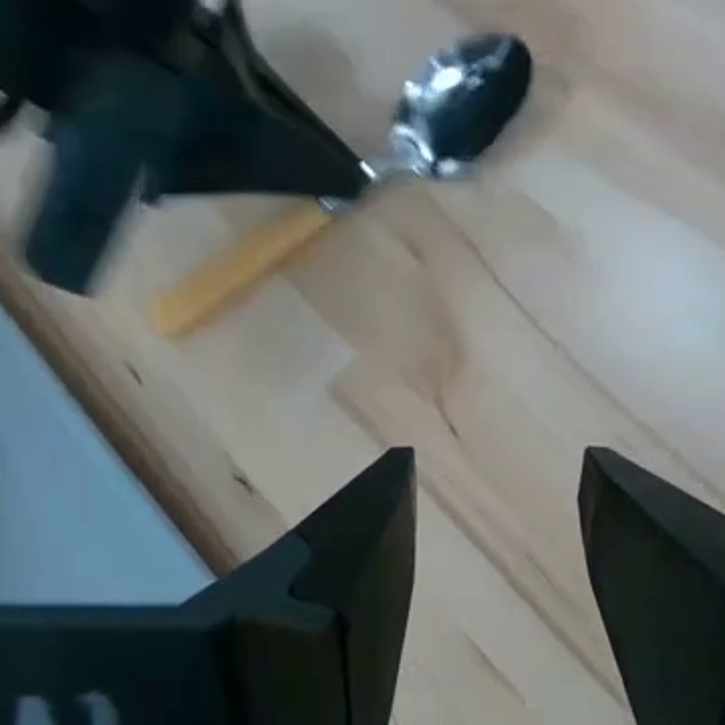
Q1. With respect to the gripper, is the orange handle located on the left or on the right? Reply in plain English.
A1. The orange handle is positioned to the gripper's left.

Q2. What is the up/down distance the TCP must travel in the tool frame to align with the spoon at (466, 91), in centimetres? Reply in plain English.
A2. In the gripper frame, the vertical correction needed to align with the spoon at (466, 91) is 6.6 cm up.

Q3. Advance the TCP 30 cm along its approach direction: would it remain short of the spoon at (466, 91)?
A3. no

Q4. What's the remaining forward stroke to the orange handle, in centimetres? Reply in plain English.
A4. Along the gripper's pointing direction, the orange handle lies ahead of the fingertips by 19.1 cm.

